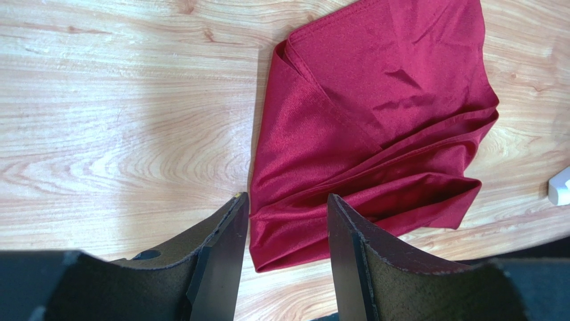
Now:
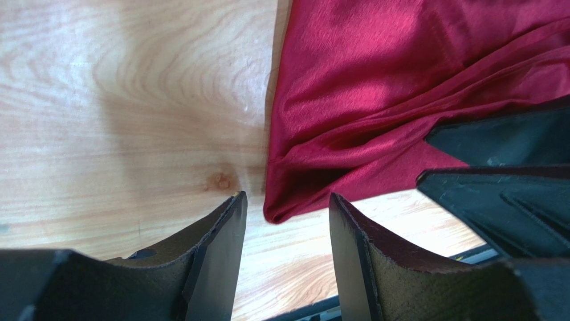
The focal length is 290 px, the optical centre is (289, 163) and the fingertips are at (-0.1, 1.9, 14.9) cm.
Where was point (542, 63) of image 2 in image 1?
[446, 145]
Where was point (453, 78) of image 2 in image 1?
[374, 156]
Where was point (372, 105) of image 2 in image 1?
[320, 177]
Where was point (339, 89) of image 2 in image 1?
[297, 168]
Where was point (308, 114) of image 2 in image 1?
[276, 185]
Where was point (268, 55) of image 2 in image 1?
[247, 151]
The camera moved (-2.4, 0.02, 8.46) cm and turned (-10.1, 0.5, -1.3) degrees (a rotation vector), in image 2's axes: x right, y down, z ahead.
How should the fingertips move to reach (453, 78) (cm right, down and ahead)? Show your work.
In image 1: (374, 156)
Lens distortion: small
With the camera's turn undone = (374, 156) rotated by (10.1, -0.5, 1.3) degrees = (374, 106)
Disparity in x = 374 - 453 = -79 px
Pixels from centre = 374 - 289 = 85 px
Depth = (focal length * move right - pixels from centre * move ahead) / disparity = (290 * (-2.4) - 85 * 8.46) / (-79) = (-696 - 719.1) / (-79) = -1415.1 / (-79) = 17.9 cm
Right of the camera = (x - centre x) * depth / focal length = (453 - 289) * 17.9 / 290 = 10.1 cm
Down from the camera = (y - centre y) * depth / focal length = (78 - 163) * 17.9 / 290 = -5.2 cm
From the fingertips = (right, down, depth) - fingertips = (10.1, -5.2, 17.9) - (-0.1, 1.9, 14.9) = (10.2, -7.1, 3.0) cm
Between the fingers? no
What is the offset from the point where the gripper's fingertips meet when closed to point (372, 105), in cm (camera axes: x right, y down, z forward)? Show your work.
In image 1: (320, 177)
Lens distortion: small
With the camera's turn undone = (320, 177) rotated by (10.1, -0.5, 1.3) degrees = (318, 126)
Disparity in x = 318 - 372 = -54 px
Pixels from centre = 318 - 289 = 29 px
Depth = (focal length * move right - pixels from centre * move ahead) / disparity = (290 * (-2.4) - 29 * 8.46) / (-54) = (-696 - 245.34) / (-54) = -941.34 / (-54) = 17.4 cm
Right of the camera = (x - centre x) * depth / focal length = (372 - 289) * 17.4 / 290 = 5.0 cm
Down from the camera = (y - centre y) * depth / focal length = (105 - 163) * 17.4 / 290 = -3.5 cm
From the fingertips = (right, down, depth) - fingertips = (5.0, -3.5, 17.4) - (-0.1, 1.9, 14.9) = (5.1, -5.4, 2.5) cm
Between the fingers? no
